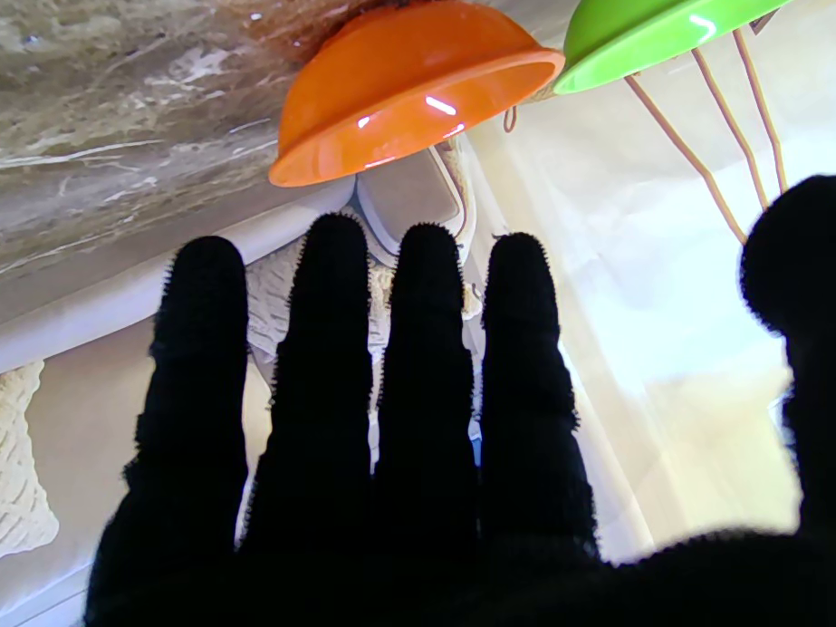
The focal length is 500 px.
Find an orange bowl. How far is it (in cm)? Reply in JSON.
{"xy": [426, 66], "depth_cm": 17.8}
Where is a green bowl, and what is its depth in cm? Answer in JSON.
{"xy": [648, 16], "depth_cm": 21.3}
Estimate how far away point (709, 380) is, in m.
0.59
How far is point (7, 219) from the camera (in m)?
0.30
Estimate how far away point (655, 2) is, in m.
0.21
